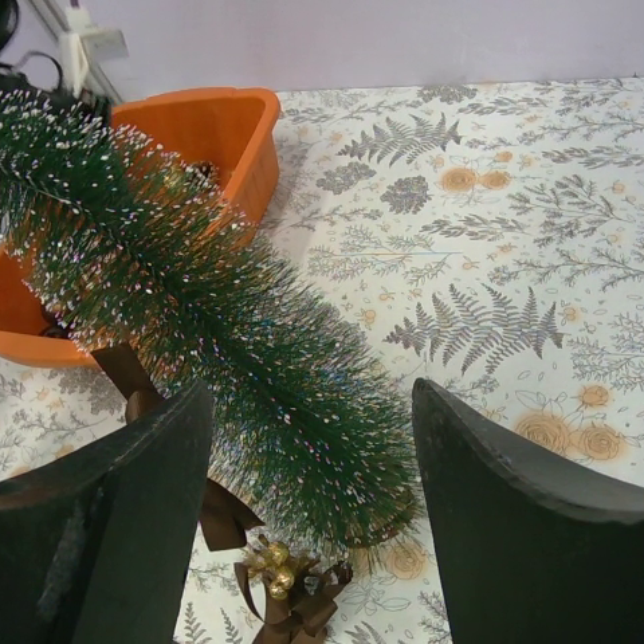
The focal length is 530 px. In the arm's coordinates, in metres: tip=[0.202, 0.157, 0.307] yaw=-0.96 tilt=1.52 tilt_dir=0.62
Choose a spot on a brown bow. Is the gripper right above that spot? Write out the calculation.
Brown bow: at (227, 519)
Spot straight below the gripper: (445, 590)
Offset right in the picture: about -0.081 m
Offset up in the picture: about 0.005 m
Picture right, in the arm's axes = (cos(yaw), sin(yaw)) = (cos(-0.96), sin(-0.96)) = (0.574, -0.819)
Picture up, in the arm's axes = (-sin(yaw), cos(yaw)) = (0.819, 0.574)
Move = offset right * picture right + offset up * picture up = -0.081 * (0.574, -0.819) + 0.005 * (0.819, 0.574) = (-0.042, 0.069) m
Target = tip + move = (0.202, 0.157) + (-0.042, 0.069) = (0.160, 0.226) m
Length of the move = sqrt((-0.042)^2 + 0.069^2) = 0.081 m
Lined up (within 0.02 m)? 0.081 >= 0.02, so no
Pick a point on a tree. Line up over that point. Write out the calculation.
Tree: at (129, 238)
Spot straight below the gripper: (445, 590)
Offset right in the picture: about -0.076 m
Offset up in the picture: about 0.084 m
Picture right, in the arm's axes = (cos(yaw), sin(yaw)) = (cos(-0.96), sin(-0.96)) = (0.574, -0.819)
Picture up, in the arm's axes = (-sin(yaw), cos(yaw)) = (0.819, 0.574)
Move = offset right * picture right + offset up * picture up = -0.076 * (0.574, -0.819) + 0.084 * (0.819, 0.574) = (0.025, 0.110) m
Target = tip + move = (0.202, 0.157) + (0.025, 0.110) = (0.227, 0.267) m
Length of the move = sqrt(0.025^2 + 0.110^2) = 0.113 m
Lined up to begin with (within 0.02 m)? 0.113 >= 0.02, so no
